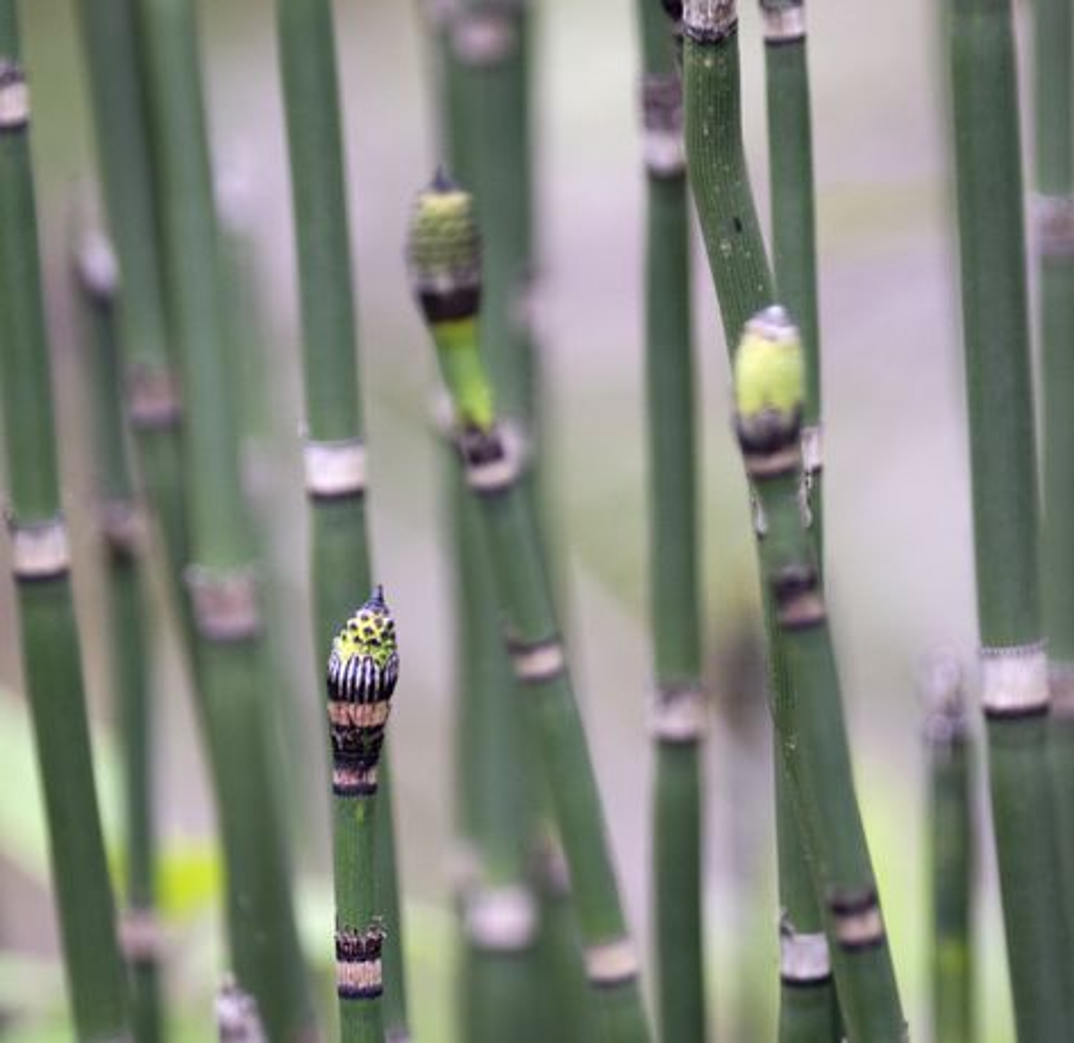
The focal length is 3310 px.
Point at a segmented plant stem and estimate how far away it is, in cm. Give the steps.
Position in the image: (811, 682)
Edge pixels: (757, 321), (873, 1037)
Size in pixels = √((873 − 757)² + (1037 − 321)²) = 725 px
Physical size ≈ 8.6 cm
Depth = focal length × physical size ÷ size in pixels = 3310 × 8.6 ÷ 725 = 39.3 cm
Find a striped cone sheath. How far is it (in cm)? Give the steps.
Position in the image: (362, 696)
Edge pixels: (350, 794), (378, 587)
Size in pixels = √((378 − 350)² + (794 − 587)²) = 209 px
Physical size ≈ 2.4 cm
Depth = focal length × physical size ÷ size in pixels = 3310 × 2.4 ÷ 209 = 38.0 cm
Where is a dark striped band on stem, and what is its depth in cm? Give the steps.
Position in the image: (664, 123)
Edge pixels: (661, 73), (666, 176)
Size in pixels = √((666 − 661)² + (176 − 73)²) = 103 px
Physical size ≈ 1.5 cm
Depth = focal length × physical size ÷ size in pixels = 3310 × 1.5 ÷ 103 = 48.2 cm
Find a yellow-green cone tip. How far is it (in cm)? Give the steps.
Position in the image: (446, 251)
Edge pixels: (441, 169), (448, 319)
Size in pixels = √((448 − 441)² + (319 − 169)²) = 150 px
Physical size ≈ 2.0 cm
Depth = focal length × physical size ÷ size in pixels = 3310 × 2.0 ÷ 150 = 44.1 cm
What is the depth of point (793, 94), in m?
0.437
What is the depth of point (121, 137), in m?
0.556
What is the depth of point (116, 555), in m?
0.614
